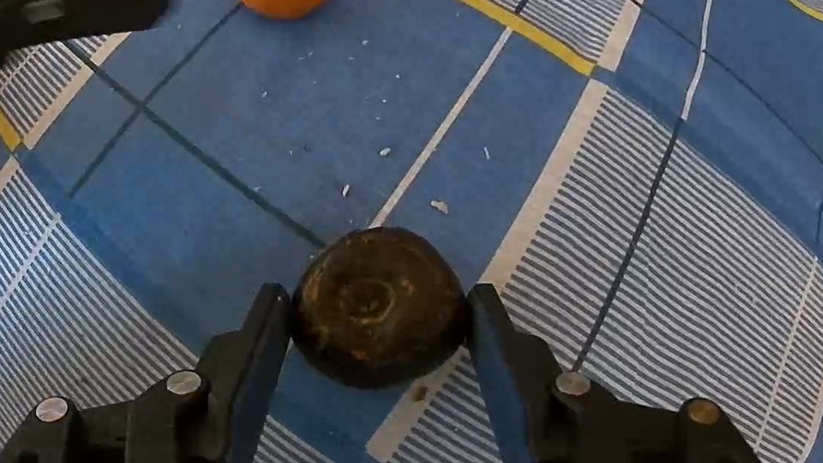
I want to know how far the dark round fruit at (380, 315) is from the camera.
10.9 cm
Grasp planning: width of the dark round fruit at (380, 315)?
4.4 cm
